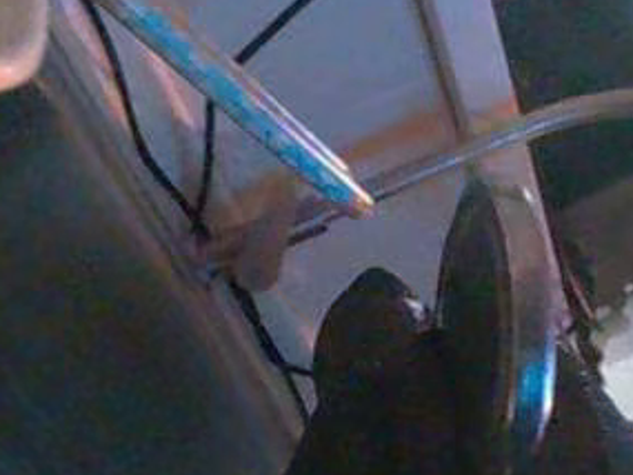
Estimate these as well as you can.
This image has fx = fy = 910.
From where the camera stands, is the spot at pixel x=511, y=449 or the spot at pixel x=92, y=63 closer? spot at pixel x=511, y=449
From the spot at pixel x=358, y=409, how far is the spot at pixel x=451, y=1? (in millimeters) 493
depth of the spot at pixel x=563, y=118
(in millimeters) 539
